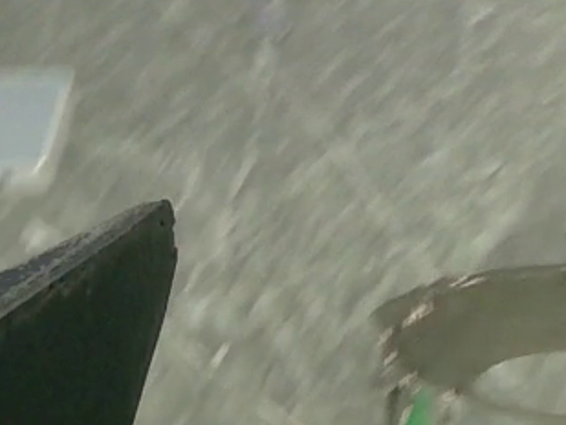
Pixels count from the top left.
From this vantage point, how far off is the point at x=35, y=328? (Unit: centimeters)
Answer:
10.7 centimeters.
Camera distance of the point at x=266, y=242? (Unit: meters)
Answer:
0.557 meters.
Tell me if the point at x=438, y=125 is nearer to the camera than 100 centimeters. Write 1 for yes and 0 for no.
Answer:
1
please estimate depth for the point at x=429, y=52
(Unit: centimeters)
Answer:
67.2 centimeters.
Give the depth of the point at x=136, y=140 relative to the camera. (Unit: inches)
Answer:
24.9 inches.
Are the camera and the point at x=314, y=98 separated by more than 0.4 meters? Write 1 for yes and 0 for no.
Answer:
1
